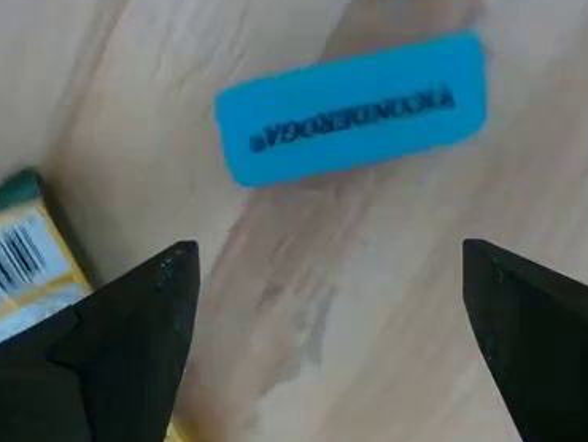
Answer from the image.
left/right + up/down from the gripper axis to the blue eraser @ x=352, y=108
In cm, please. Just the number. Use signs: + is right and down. [0.5, -3.0]
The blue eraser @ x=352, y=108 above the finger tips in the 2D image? yes
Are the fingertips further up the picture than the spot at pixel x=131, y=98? no
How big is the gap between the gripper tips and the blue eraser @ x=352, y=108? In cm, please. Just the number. 3.2
